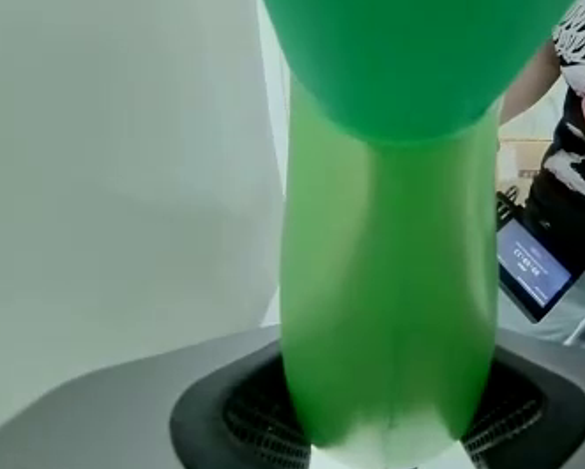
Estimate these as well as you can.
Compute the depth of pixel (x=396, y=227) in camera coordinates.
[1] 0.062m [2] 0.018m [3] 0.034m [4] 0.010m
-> 1
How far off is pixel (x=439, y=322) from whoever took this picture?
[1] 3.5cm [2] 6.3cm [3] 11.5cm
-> 2
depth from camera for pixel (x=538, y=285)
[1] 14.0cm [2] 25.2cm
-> 2
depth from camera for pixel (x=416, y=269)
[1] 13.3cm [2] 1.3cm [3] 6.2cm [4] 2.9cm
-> 3
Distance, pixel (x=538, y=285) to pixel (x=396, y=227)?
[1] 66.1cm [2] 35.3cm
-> 2
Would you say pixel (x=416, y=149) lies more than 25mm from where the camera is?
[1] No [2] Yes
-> 2
